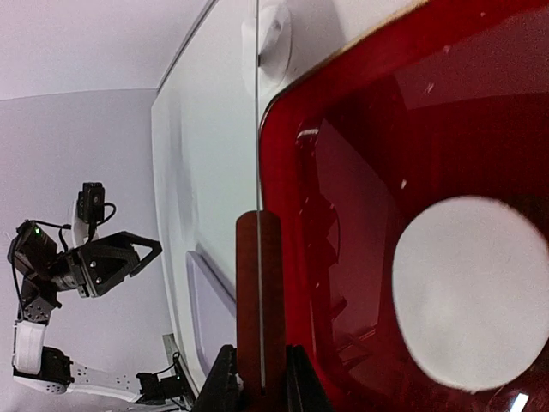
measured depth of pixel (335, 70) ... 4.6 in.
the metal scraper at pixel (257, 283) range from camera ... 3.6 in.
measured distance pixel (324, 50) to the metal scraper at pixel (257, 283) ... 4.5 in.
